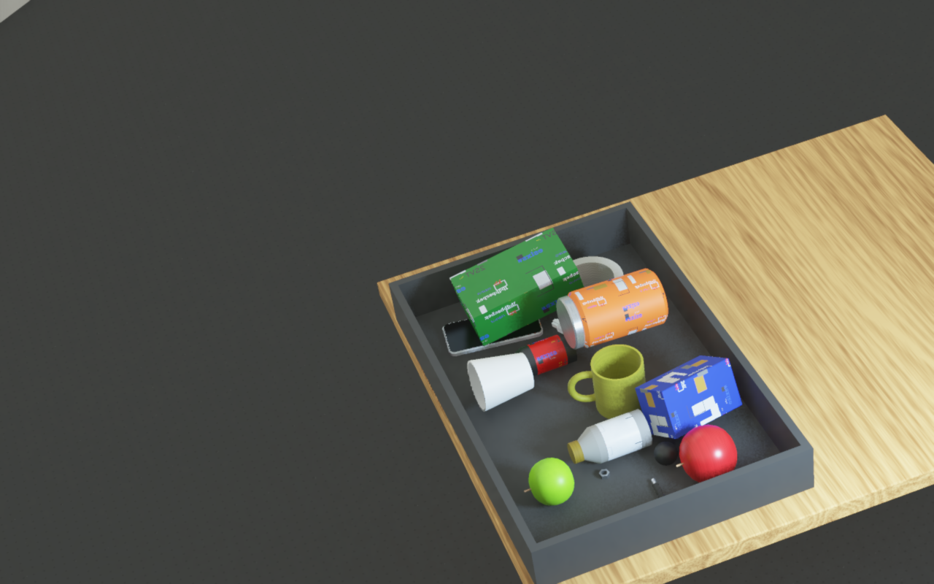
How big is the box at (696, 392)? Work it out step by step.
True size ≈ 13.4 cm
Endpoints: (645, 418), (732, 374)
Apparent size = √((732 - 645)² + (418 - 374)²) = 97 px
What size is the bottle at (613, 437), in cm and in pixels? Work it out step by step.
True size ≈ 11.5 cm
Endpoints: (569, 454), (648, 425)
Apparent size = √((648 - 569)² + (454 - 425)²) = 84 px
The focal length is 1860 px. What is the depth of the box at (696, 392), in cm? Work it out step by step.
Distance from the camera = focal length · true size / apparent size = 1860 · 13.4 / 97 = 256.9 cm
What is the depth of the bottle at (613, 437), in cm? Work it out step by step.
Distance from the camera = focal length · true size / apparent size = 1860 · 11.5 / 84 = 254.6 cm
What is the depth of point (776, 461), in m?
2.428
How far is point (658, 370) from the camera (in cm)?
269.3
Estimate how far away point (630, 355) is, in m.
2.632
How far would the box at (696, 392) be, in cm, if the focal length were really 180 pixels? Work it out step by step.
Distance from the camera = focal length · true size / apparent size = 180 · 13.4 / 97 = 24.9 cm
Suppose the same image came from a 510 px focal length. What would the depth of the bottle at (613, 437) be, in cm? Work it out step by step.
Distance from the camera = focal length · true size / apparent size = 510 · 11.5 / 84 = 69.8 cm
